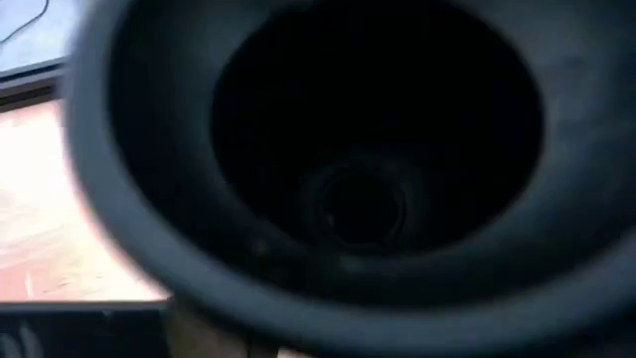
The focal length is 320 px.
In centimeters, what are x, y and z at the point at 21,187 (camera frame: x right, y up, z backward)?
(-20.7, -0.4, -22.3)

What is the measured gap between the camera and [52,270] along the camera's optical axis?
0.196 meters

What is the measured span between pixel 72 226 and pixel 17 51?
192 mm

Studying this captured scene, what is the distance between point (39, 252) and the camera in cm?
20.2

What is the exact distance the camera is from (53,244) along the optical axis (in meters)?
0.204

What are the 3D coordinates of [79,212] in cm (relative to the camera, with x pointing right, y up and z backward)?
(-15.9, -2.0, -21.3)

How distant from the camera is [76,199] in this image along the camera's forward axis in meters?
0.217

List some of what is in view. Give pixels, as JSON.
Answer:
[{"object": "dark hollow round form", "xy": [328, 149]}]

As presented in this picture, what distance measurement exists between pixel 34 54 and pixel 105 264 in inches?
8.56

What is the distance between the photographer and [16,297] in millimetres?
191

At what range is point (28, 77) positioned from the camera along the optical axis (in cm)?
25.3

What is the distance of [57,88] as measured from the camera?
10.17 inches

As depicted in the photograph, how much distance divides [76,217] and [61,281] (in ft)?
0.135

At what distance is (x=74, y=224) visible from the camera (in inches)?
8.23
